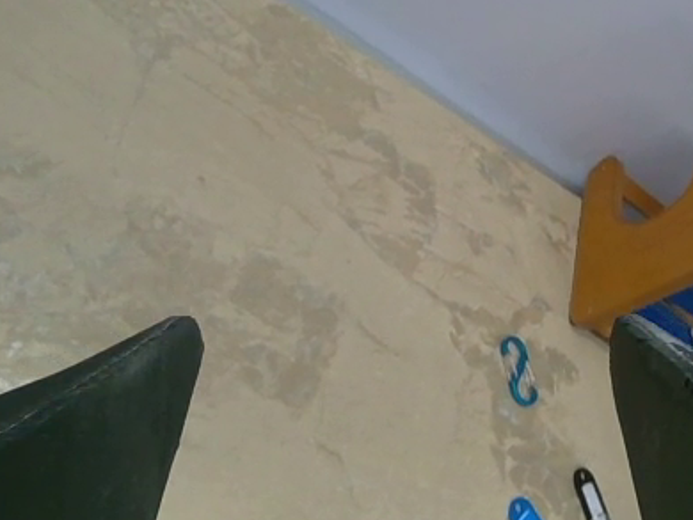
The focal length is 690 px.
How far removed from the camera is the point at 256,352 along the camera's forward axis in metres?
0.405

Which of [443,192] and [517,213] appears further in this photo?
[517,213]

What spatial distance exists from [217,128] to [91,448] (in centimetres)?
36.6

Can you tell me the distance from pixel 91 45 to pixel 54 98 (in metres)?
0.048

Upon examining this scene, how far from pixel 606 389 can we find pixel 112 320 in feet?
1.238

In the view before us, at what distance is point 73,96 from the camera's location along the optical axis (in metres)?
0.412

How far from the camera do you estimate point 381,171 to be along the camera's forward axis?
0.514 m

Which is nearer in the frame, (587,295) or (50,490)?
(50,490)

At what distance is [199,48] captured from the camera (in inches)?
18.66

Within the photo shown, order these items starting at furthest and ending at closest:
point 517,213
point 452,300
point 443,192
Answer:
point 517,213
point 443,192
point 452,300

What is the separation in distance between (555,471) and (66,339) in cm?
32.7

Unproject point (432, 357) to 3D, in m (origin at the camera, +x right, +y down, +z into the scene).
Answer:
(0.059, 0.065, 0.467)

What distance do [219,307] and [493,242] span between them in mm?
238

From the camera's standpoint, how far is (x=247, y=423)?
386 mm

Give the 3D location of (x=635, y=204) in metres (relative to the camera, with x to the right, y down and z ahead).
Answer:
(0.266, -0.050, 0.607)

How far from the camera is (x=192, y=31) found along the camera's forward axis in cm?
47.6

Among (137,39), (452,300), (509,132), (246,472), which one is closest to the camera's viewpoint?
(246,472)

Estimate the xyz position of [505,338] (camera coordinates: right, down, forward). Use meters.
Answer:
(0.119, 0.058, 0.509)

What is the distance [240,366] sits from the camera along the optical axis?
39.7 cm

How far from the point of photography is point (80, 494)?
0.343 ft

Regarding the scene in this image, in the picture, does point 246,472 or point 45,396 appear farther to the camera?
point 246,472

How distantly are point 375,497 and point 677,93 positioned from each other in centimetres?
41.6

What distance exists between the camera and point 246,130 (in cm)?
46.5
